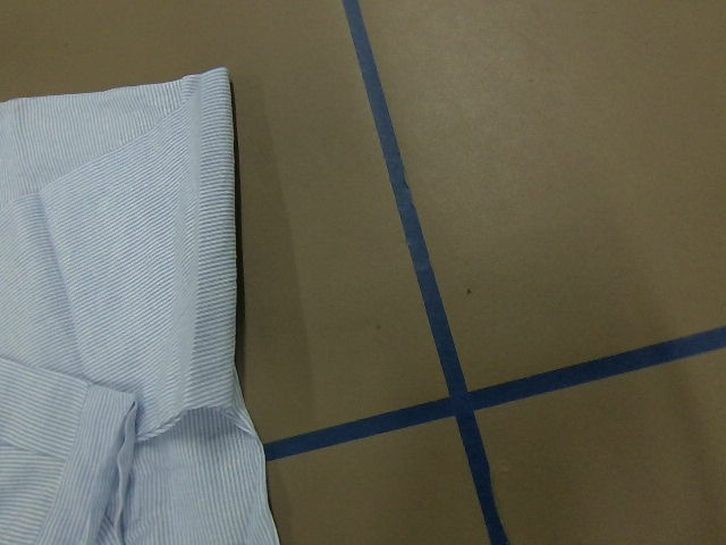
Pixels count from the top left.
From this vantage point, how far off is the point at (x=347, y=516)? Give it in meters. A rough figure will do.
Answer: 0.28 m
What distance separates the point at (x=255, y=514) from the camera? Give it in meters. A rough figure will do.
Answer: 0.29 m
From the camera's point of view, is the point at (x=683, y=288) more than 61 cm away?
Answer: no
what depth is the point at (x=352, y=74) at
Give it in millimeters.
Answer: 337 mm
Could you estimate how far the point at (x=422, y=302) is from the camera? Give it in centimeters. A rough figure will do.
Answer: 30 cm
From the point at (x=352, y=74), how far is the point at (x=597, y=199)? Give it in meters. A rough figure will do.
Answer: 0.17 m
